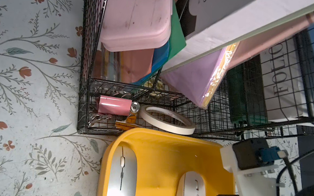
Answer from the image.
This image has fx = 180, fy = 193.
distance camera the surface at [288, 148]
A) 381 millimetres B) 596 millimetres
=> B
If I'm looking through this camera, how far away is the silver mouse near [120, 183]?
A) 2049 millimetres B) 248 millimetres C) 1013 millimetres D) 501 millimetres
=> B
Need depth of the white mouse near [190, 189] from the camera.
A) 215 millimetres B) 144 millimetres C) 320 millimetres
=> C
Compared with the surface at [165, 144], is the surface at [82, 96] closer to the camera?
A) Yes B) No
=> A
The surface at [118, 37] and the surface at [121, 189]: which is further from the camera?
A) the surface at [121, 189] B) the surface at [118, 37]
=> A
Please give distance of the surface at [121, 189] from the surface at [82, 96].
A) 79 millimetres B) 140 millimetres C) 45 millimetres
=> B
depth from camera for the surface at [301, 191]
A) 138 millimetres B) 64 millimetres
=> A
